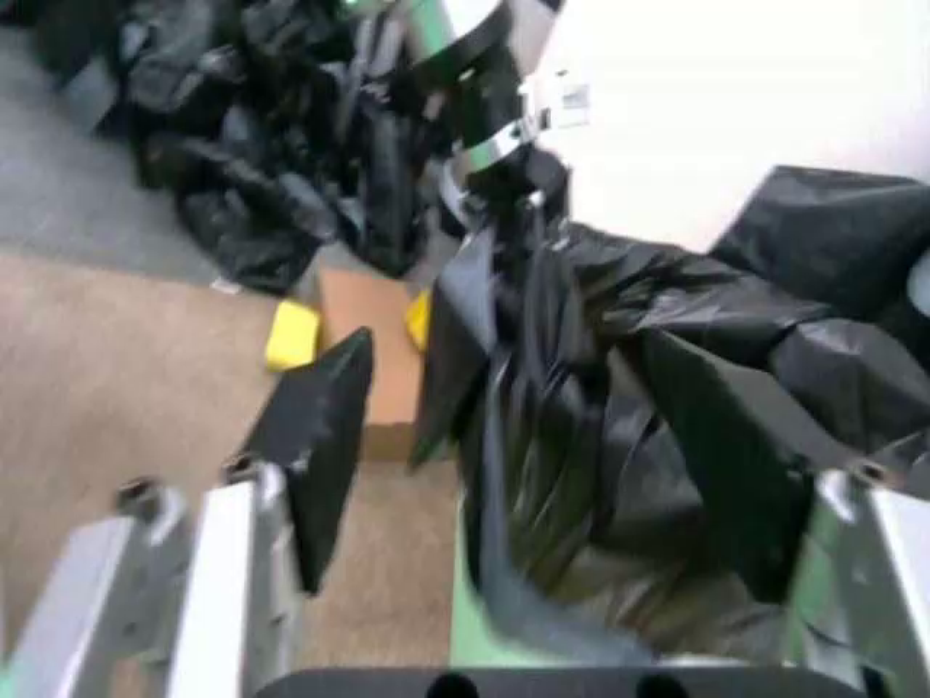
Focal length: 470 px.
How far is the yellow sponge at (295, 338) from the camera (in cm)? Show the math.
Physical size: about 6.7 cm
Edges: (271, 332), (316, 344)
Size in pixels = sqrt((316 - 271)^2 + (344 - 332)^2) = 47 px
Depth = focal length * physical size / size in pixels = 470 * 6.7 / 47 = 67.0 cm
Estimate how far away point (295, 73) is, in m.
0.961
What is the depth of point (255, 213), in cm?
87.8
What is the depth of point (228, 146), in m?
0.898
